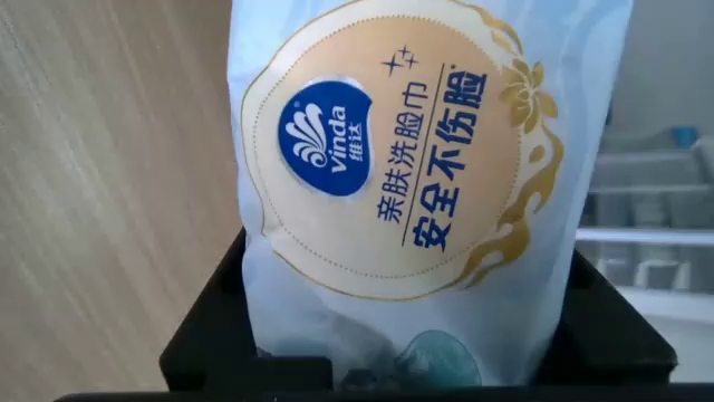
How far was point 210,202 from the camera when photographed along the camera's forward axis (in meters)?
0.399

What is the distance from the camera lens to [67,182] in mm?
290

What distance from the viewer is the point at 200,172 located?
0.385 m

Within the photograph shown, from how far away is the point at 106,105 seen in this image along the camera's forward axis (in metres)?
0.311

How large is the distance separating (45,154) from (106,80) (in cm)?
7.9

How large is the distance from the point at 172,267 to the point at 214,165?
115 mm

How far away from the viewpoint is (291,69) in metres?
0.071

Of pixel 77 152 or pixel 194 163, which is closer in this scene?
pixel 77 152

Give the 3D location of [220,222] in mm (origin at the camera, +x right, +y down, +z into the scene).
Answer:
(-153, 26, 412)

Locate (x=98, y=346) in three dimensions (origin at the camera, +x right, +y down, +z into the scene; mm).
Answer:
(-221, 126, 311)

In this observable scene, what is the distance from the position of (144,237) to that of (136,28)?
19.2cm

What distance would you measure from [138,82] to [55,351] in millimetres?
235

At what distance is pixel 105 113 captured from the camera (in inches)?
12.23

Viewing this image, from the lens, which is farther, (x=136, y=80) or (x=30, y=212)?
(x=136, y=80)

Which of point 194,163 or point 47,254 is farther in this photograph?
point 194,163

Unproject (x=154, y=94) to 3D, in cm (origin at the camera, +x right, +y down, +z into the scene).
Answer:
(-19.1, -10.0, 34.3)

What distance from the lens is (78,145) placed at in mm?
296

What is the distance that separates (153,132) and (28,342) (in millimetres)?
193

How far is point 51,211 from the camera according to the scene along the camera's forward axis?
0.282 metres

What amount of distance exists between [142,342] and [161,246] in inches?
3.56

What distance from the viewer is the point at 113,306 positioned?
0.321 metres
